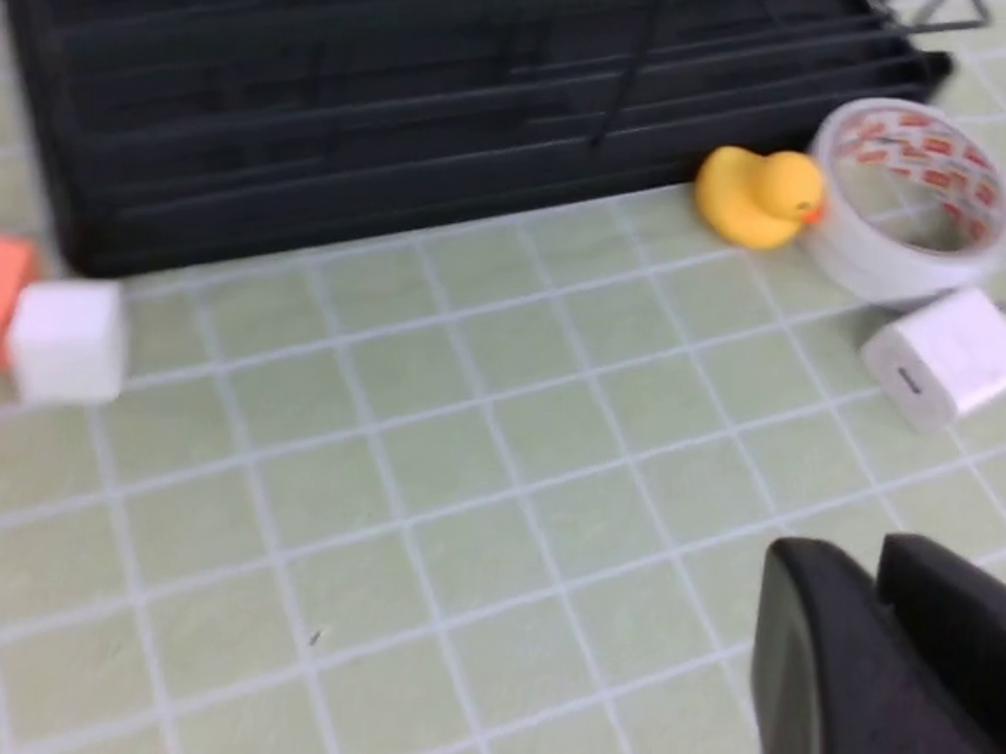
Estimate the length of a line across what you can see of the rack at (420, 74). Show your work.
Real size: about 42.3 cm
Edge pixels: (27, 96), (933, 96)
Size in the image = 933 - 27 = 906 px
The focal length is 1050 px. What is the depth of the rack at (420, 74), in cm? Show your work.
Distance = focal length * real size / size in the image = 1050 * 42.3 / 906 = 49.0 cm
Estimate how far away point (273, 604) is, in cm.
36.8
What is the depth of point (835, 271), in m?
0.478
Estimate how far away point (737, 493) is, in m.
0.422
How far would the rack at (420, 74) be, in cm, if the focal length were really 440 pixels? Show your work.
Distance = focal length * real size / size in the image = 440 * 42.3 / 906 = 20.5 cm
